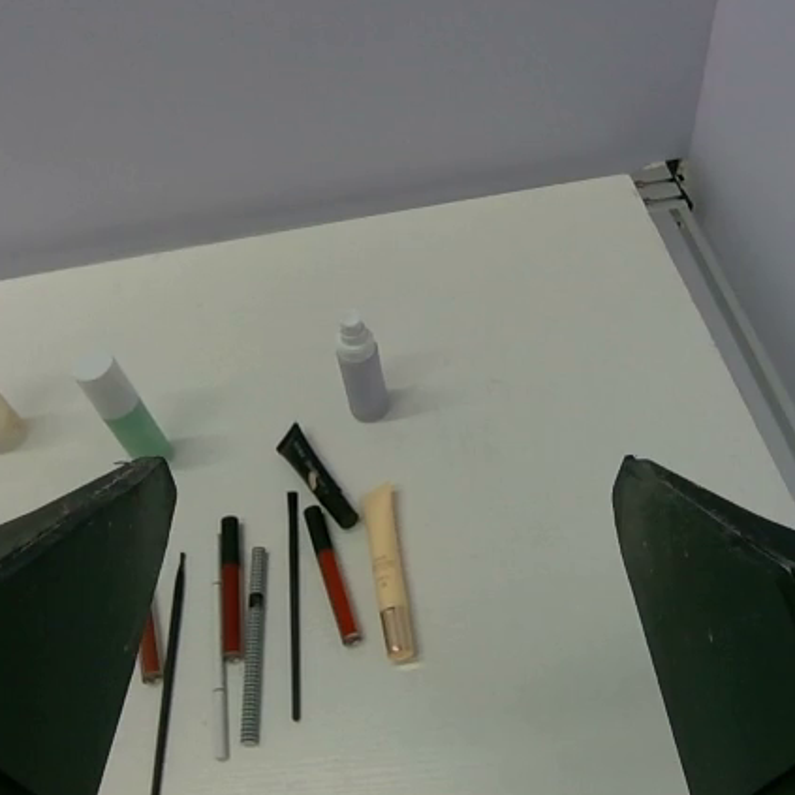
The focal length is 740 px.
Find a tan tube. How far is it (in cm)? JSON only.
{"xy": [380, 502], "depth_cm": 52.3}
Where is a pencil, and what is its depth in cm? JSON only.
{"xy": [179, 583], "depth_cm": 51.5}
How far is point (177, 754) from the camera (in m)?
0.44
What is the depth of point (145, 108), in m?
0.68
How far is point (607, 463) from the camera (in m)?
0.53
